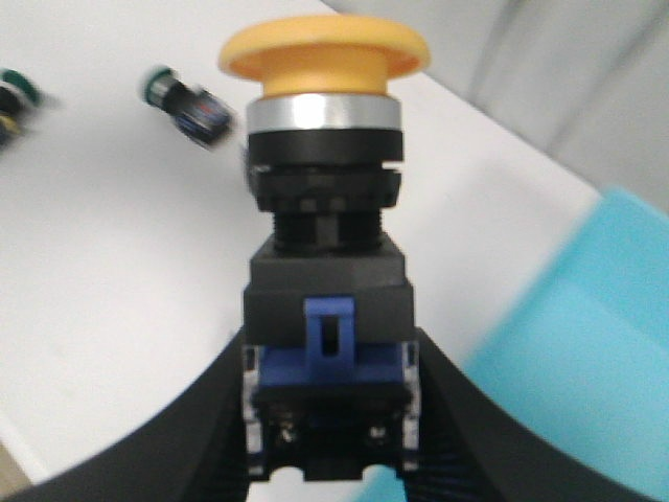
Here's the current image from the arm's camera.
> Range to pixel [139, 446]? Reply in plain English.
2.7 inches from the camera.
> What's the spatial distance between pixel [416, 219] and pixel [448, 249]? Reply in plain English.
~1.5 inches
> At what distance from the camera does pixel [405, 311] appear? Reply in plain English.
Depth: 3.5 inches.
> What distance is pixel [448, 249] from the camera at? Reply in plain English.
17.4 inches or so.
> What's the camera depth reading for pixel [401, 364]? Reply in plain English.
3.6 inches, roughly.
